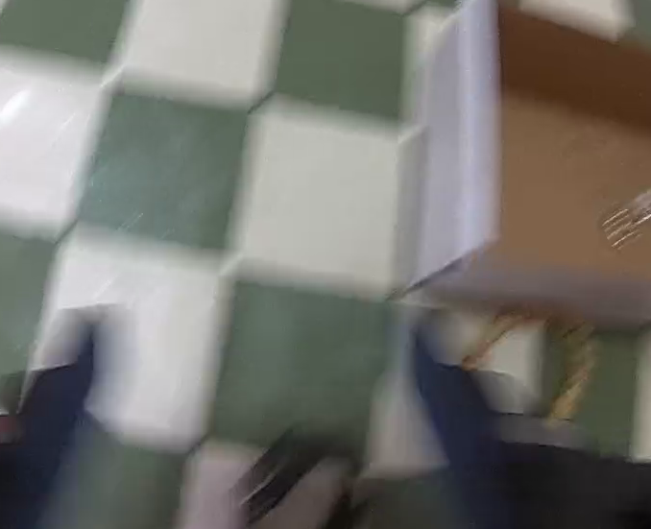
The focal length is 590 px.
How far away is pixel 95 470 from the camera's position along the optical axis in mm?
224

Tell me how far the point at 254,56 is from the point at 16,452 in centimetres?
23.9

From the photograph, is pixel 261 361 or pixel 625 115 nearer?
pixel 261 361

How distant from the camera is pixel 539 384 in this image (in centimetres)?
27.0

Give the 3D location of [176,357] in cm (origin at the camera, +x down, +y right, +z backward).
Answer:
(4.0, -6.1, -24.0)

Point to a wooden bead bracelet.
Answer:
[564, 361]

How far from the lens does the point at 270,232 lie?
258 mm

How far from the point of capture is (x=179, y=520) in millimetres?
227

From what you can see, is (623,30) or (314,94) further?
(623,30)

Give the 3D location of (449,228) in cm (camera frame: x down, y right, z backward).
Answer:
(-1.2, 4.6, -21.6)

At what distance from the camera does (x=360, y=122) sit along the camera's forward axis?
10.94 inches

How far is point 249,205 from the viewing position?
259mm

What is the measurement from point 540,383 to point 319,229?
0.131 meters

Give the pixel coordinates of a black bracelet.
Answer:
(300,510)

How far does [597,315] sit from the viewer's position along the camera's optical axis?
0.276 metres

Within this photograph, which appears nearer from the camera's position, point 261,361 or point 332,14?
point 261,361

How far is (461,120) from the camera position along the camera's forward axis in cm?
21.7

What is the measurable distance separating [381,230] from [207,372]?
3.92 inches

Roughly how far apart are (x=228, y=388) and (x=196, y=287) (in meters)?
0.045
